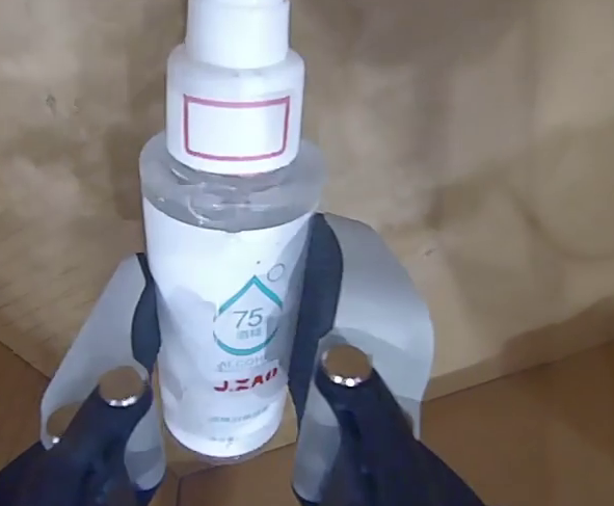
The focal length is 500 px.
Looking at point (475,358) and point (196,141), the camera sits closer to point (196,141).
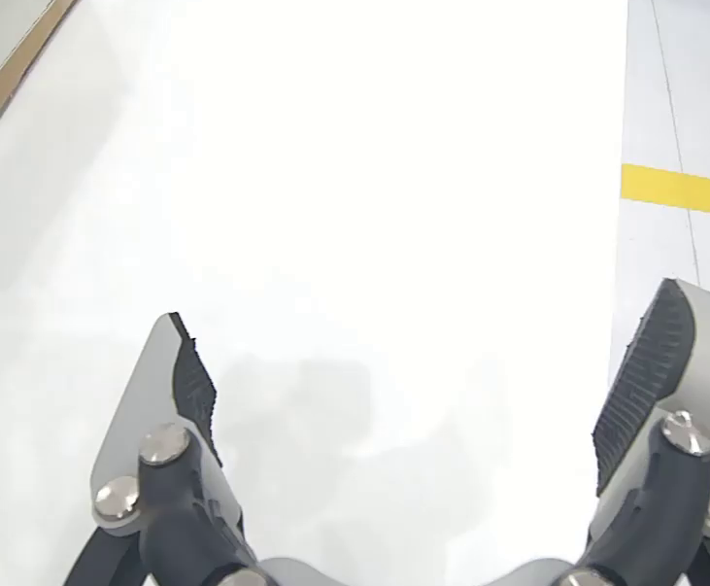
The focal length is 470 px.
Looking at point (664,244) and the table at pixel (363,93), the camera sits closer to the table at pixel (363,93).
